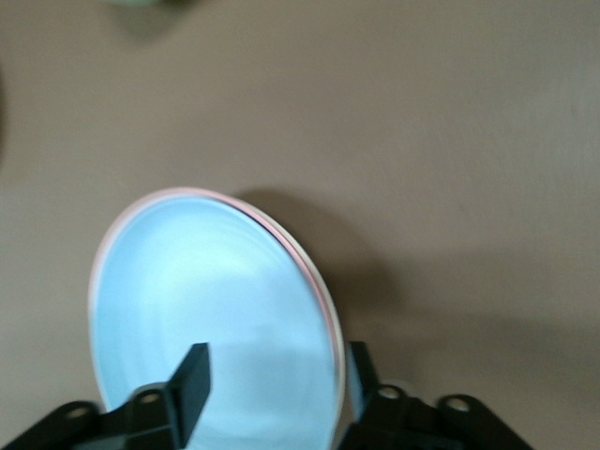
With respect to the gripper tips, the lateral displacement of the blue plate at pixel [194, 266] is 6 cm left.
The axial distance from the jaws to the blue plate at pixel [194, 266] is 8 cm.
